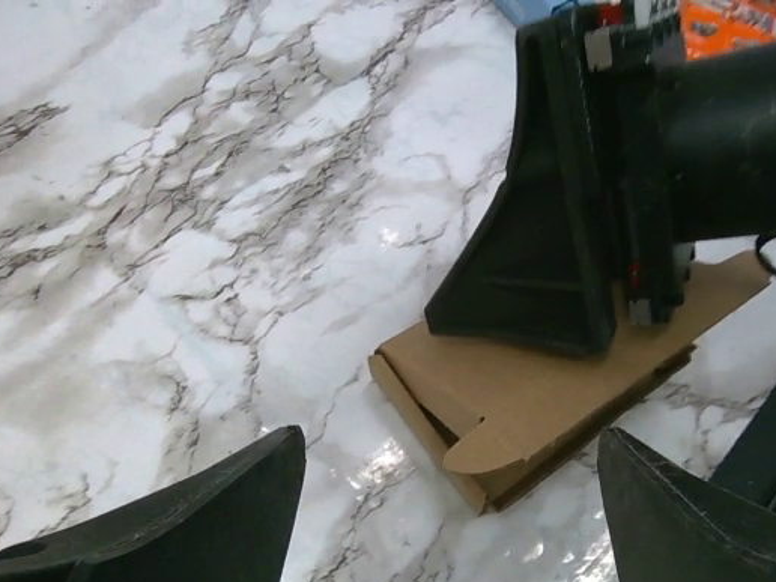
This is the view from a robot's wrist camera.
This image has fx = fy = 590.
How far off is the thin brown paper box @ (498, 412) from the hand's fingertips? I estimate 5.8 cm.
